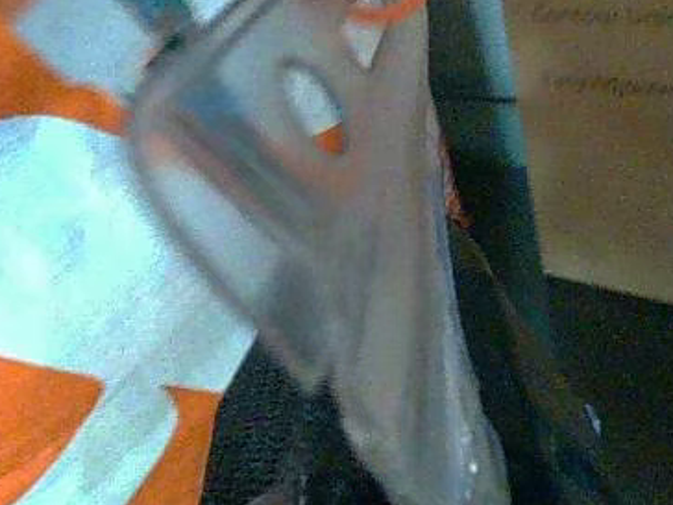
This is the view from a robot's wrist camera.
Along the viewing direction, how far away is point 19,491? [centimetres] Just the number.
22.0
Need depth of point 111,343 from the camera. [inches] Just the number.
8.8
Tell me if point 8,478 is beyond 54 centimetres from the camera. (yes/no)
No
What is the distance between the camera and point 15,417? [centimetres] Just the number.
21.1
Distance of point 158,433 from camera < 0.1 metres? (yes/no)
No
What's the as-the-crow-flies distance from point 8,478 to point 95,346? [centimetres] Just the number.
4.4
